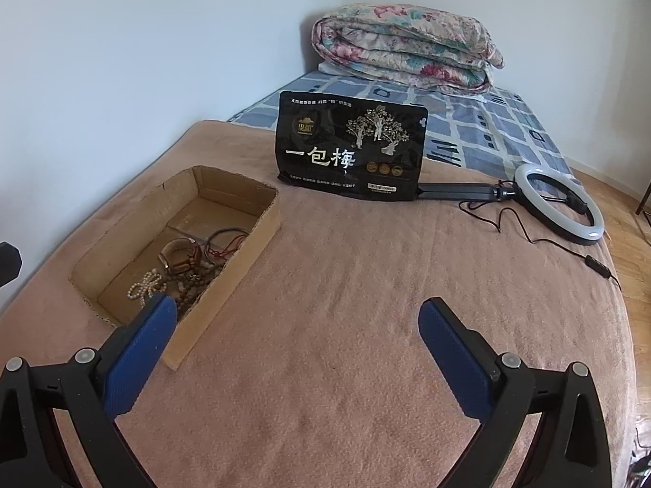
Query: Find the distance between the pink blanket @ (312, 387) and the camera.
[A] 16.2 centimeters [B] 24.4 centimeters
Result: [B] 24.4 centimeters
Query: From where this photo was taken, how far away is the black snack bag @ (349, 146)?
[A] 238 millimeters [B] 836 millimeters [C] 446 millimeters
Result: [C] 446 millimeters
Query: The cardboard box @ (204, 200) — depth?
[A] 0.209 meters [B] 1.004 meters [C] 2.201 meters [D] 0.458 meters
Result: [D] 0.458 meters
